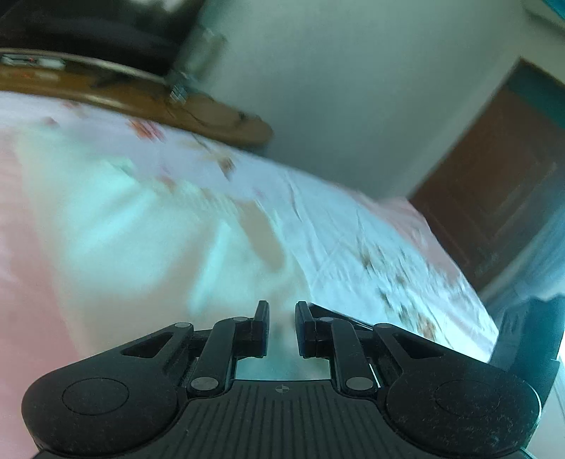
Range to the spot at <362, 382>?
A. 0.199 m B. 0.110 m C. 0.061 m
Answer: C
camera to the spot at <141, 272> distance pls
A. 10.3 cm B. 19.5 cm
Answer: B
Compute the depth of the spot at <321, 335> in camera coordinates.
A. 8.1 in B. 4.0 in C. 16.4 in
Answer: B
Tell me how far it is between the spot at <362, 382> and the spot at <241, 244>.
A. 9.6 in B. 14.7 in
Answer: A
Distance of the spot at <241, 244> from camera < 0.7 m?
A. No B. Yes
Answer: B
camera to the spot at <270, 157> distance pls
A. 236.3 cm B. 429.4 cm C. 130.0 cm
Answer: C
